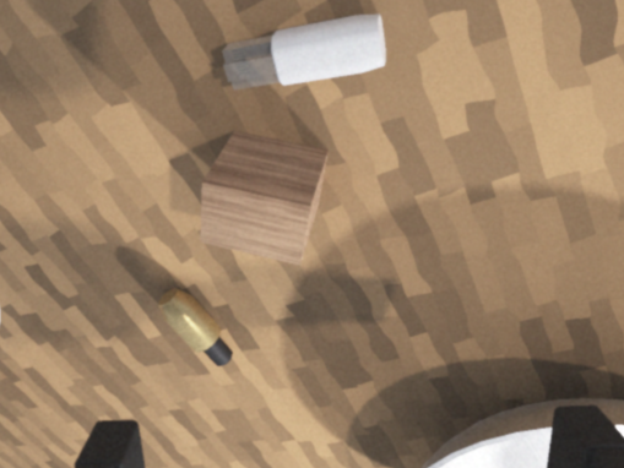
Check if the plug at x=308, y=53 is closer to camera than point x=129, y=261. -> yes
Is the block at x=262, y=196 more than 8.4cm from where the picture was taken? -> yes
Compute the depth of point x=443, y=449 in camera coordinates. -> It's about 21.5cm away.
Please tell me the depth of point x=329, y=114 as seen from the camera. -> Looks like 17.7cm.
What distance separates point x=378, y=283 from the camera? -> Around 21.3cm.
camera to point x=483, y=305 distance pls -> 21.1cm from the camera.
